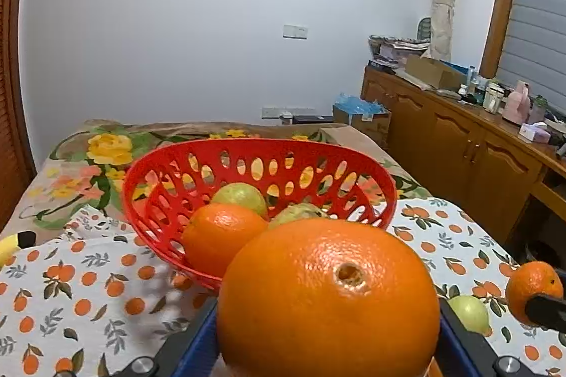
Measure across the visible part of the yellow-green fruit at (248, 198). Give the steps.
Physical span ~ 5.3 cm
Endpoints: (219, 190), (266, 204)
Span in pixels = sqrt((266 - 219)**2 + (204 - 190)**2) = 49 px
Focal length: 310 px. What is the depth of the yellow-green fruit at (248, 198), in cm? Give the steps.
Distance from the camera = focal length * physical span / span in pixels = 310 * 5.3 / 49 = 33.5 cm
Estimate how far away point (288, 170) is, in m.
0.375
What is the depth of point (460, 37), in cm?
174.9
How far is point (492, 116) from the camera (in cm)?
145.4
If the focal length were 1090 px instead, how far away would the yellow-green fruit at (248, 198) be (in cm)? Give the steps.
Distance from the camera = focal length * physical span / span in pixels = 1090 * 5.3 / 49 = 117.9 cm
